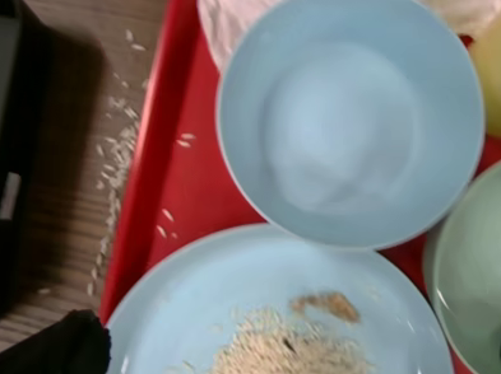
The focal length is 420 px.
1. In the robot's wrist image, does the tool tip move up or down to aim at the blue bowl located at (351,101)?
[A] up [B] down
A
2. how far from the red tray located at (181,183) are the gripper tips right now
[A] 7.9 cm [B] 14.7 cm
B
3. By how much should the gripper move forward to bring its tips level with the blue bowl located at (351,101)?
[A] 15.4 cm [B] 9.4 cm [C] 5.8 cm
A
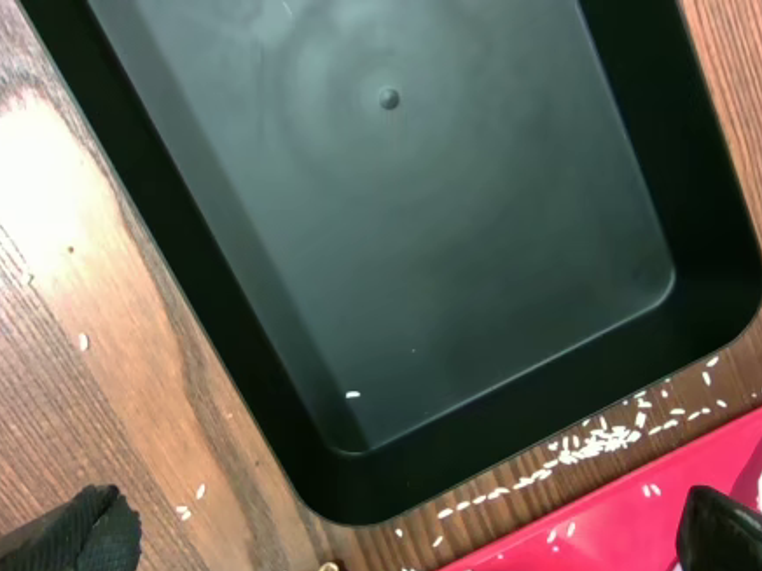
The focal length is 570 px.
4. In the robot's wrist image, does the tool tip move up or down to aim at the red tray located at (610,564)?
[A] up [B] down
B
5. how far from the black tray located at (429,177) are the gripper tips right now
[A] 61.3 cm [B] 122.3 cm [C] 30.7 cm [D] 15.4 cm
D
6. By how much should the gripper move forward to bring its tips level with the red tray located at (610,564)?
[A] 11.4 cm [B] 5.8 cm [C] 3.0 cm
A
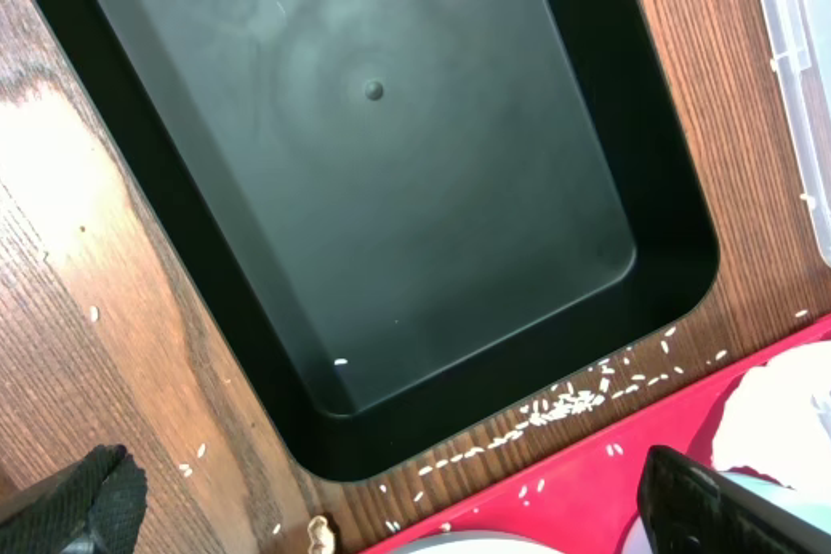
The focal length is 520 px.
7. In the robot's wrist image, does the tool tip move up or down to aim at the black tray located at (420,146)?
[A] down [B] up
B
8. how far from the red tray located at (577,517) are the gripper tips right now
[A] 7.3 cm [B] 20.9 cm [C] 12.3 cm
B
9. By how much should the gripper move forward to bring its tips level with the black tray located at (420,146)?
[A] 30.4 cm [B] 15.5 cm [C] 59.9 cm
B
